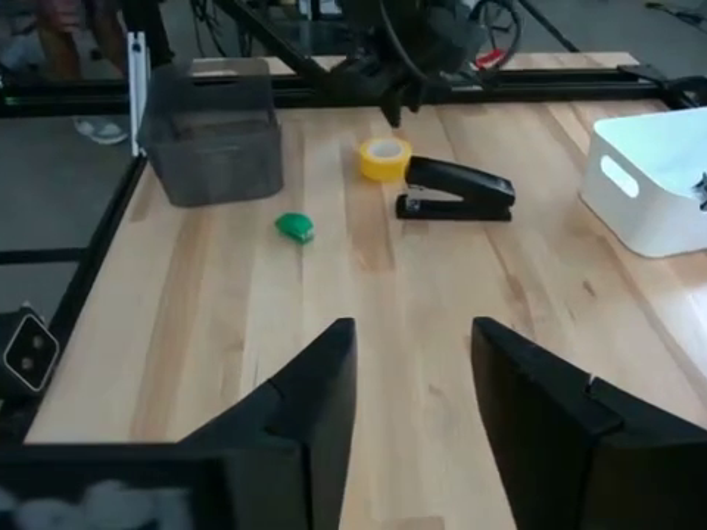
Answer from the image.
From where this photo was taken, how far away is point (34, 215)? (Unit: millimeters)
1893 millimeters

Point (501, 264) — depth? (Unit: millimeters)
453 millimeters

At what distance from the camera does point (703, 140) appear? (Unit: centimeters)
52.4 centimeters

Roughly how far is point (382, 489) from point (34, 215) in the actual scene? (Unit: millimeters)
2038 millimeters

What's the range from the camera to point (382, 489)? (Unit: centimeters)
31.1 centimeters

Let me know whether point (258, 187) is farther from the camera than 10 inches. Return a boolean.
true

